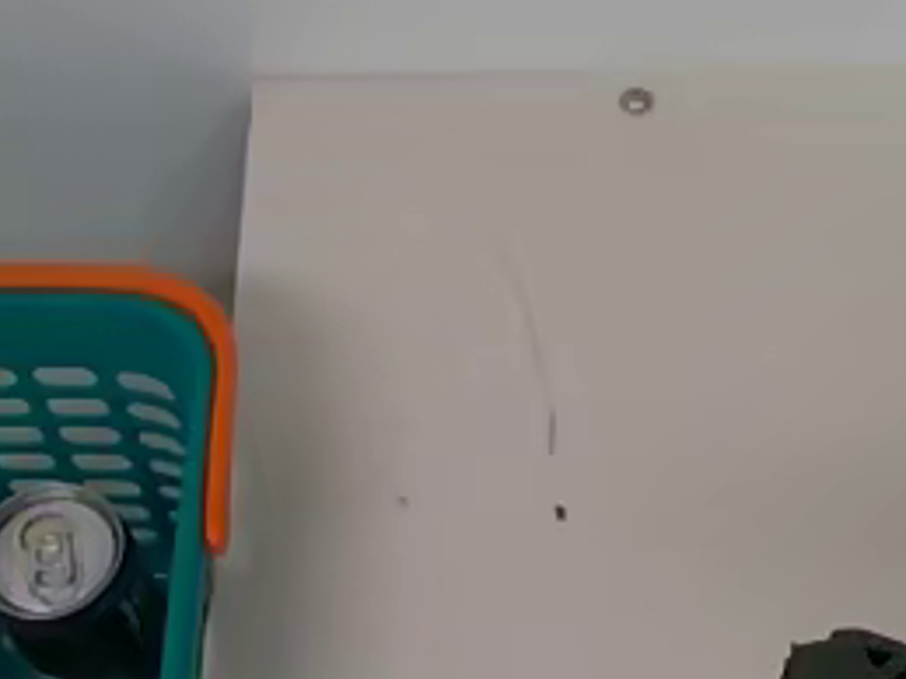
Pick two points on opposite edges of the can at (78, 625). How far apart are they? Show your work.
True span ~ 5.4 cm
Edges: (28, 661), (148, 576)
Span in pixels = sqrt((148 - 28)**2 + (661 - 576)**2) = 147 px
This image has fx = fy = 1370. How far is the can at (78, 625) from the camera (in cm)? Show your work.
Distance = focal length * true span / span in pixels = 1370 * 5.4 / 147 = 50.3 cm
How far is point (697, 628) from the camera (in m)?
0.486
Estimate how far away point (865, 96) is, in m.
0.601
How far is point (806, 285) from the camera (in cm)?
55.4
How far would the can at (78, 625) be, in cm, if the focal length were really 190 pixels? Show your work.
Distance = focal length * true span / span in pixels = 190 * 5.4 / 147 = 7.0 cm
